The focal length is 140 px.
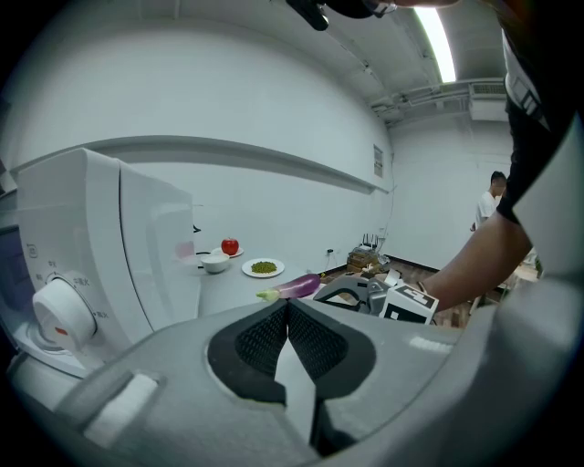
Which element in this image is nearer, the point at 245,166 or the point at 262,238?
the point at 245,166

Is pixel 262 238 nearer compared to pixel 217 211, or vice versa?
pixel 217 211

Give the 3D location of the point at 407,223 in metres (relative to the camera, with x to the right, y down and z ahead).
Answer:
(2.411, -0.164, 2.323)

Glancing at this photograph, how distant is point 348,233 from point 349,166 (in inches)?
39.58

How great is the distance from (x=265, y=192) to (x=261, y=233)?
38.7cm

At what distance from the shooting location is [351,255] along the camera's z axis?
217.3cm

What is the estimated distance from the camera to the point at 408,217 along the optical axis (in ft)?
7.531

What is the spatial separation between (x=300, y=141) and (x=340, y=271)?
1.939 meters

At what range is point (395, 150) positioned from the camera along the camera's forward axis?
2317 millimetres

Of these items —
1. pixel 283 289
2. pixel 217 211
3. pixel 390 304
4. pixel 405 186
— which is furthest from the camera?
pixel 405 186

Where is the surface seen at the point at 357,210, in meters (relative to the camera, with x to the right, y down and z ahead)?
(1.115, -0.344, 2.130)

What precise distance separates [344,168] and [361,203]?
0.863 m

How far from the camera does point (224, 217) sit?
110.8cm

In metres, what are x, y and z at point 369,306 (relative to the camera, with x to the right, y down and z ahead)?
(0.119, 0.114, 0.174)

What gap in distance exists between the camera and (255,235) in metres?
1.288

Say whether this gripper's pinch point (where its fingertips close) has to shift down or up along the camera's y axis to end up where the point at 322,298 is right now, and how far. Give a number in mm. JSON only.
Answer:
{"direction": "down", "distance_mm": 74}

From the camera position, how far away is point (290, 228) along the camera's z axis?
1.495 m

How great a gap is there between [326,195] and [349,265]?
1.257 m

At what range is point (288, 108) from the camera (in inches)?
42.51

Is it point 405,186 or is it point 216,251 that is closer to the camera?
point 216,251

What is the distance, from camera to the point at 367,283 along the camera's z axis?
0.619 ft

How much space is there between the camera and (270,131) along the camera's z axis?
1036mm

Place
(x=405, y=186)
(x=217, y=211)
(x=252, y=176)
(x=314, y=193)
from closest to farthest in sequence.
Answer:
1. (x=217, y=211)
2. (x=252, y=176)
3. (x=314, y=193)
4. (x=405, y=186)

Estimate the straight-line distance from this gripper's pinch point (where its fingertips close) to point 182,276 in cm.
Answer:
18.2

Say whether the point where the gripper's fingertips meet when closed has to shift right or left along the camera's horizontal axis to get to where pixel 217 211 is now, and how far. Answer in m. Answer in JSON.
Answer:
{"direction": "left", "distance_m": 0.609}

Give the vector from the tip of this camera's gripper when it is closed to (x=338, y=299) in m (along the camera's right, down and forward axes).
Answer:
(0.116, 0.122, 0.211)

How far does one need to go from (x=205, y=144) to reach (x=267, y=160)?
0.568m
